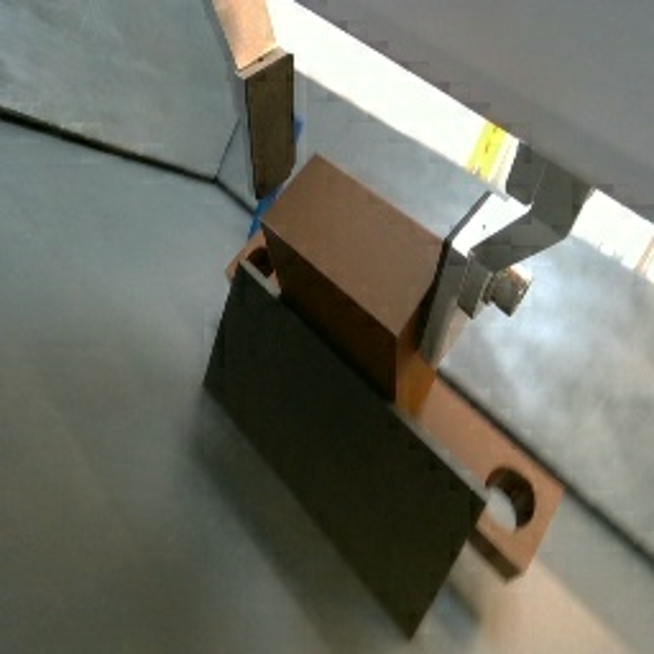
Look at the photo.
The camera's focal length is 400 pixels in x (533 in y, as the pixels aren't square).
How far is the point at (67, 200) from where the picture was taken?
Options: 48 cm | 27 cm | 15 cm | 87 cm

27 cm

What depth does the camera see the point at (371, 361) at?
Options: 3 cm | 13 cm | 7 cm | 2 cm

13 cm

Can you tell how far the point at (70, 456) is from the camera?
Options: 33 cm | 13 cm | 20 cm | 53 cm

13 cm

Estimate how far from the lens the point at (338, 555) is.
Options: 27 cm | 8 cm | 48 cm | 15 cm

15 cm

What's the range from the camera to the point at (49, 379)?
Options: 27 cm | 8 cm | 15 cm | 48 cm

15 cm

